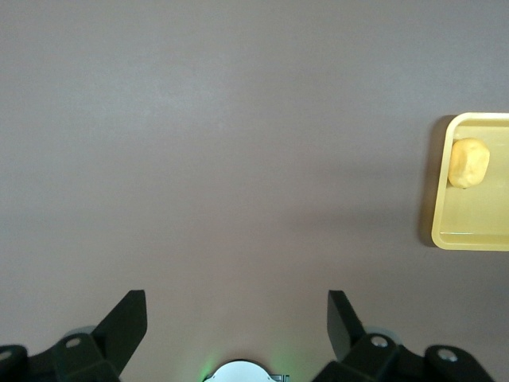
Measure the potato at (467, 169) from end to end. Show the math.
Physical size ≈ 9.1 cm
Opposite edges: (465, 187), (473, 138)
Apparent size = sqrt((473 - 465)^2 + (187 - 138)^2) = 50 px
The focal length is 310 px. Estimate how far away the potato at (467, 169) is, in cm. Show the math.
Depth = focal length * physical size / apparent size = 310 * 9.1 / 50 = 56.4 cm
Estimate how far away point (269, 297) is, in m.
0.661
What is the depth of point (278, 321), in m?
0.671
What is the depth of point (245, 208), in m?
0.625
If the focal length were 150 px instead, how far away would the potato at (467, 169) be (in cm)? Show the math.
Depth = focal length * physical size / apparent size = 150 * 9.1 / 50 = 27.3 cm
